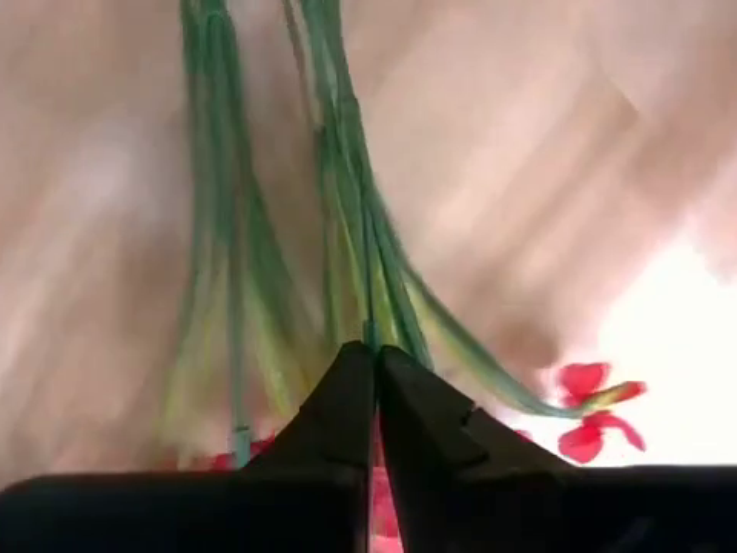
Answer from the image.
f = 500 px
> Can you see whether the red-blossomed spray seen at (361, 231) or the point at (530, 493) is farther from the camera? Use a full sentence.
In this photo, of the red-blossomed spray seen at (361, 231) and the point at (530, 493), the more distant one is the red-blossomed spray seen at (361, 231).
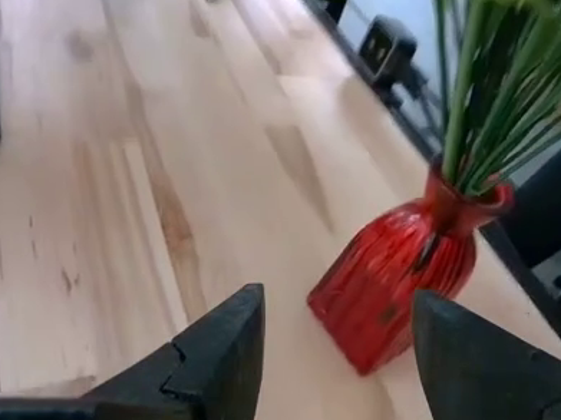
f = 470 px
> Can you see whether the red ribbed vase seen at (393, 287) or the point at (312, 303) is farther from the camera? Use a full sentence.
In this photo, of the red ribbed vase seen at (393, 287) and the point at (312, 303), the more distant one is the point at (312, 303).
